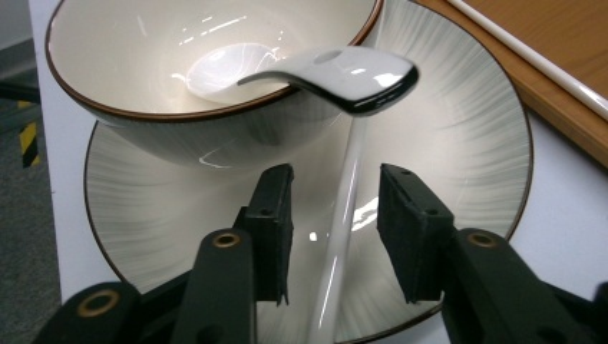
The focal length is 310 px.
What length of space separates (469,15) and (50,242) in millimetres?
1013

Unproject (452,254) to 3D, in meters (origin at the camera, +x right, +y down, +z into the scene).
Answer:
(0.032, 0.018, 0.066)

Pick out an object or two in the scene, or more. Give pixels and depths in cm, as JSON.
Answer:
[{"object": "white spoon", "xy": [352, 76], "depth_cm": 5.9}, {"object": "grey-streaked plate", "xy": [459, 144], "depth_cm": 13.8}, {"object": "cream bowl", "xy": [178, 43], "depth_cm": 14.0}, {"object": "tray", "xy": [572, 27], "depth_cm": 17.9}]

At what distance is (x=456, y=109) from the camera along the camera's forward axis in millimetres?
145

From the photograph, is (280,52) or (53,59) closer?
(53,59)

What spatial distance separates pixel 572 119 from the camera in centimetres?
13.5

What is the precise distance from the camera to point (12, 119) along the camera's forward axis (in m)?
1.02

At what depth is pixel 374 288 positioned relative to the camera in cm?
10.8

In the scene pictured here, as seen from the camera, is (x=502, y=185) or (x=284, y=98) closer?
(x=284, y=98)

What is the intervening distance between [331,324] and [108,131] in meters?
0.12

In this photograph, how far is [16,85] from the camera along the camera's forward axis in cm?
96.8

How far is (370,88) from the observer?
56 millimetres

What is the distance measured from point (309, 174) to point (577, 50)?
0.17m

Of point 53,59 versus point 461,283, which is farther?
point 53,59

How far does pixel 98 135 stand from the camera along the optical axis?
0.13 meters

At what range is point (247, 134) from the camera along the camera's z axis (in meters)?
0.09

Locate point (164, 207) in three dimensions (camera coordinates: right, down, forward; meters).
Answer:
(-0.061, 0.015, 0.136)

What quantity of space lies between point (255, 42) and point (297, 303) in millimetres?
118
